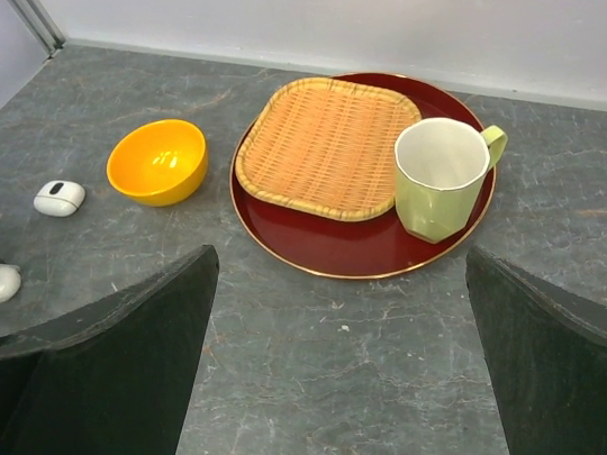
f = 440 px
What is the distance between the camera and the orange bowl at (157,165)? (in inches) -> 20.6 inches
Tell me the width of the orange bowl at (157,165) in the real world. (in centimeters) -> 11.4 centimeters
